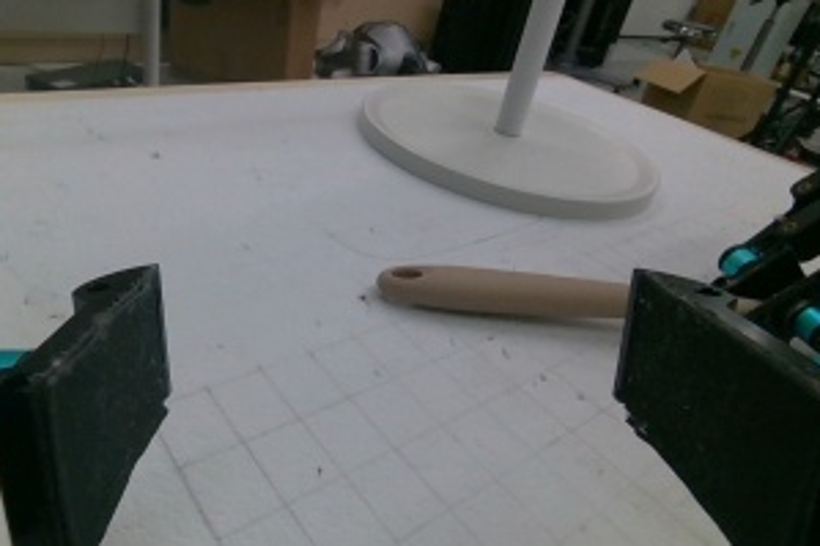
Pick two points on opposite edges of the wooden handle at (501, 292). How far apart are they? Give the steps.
Real size ≈ 1.8 cm
Opposite edges: (500, 313), (503, 270)
Size in pixels = √((503 − 500)² + (313 − 270)²) = 43 px
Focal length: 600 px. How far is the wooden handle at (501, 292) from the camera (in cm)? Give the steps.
Depth = focal length × real size / size in pixels = 600 × 1.8 / 43 = 25.1 cm
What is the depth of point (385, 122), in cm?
39.7
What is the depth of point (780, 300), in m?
0.245
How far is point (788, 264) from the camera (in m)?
0.264
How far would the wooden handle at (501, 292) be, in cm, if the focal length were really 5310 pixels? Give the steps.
Depth = focal length × real size / size in pixels = 5310 × 1.8 / 43 = 222.3 cm
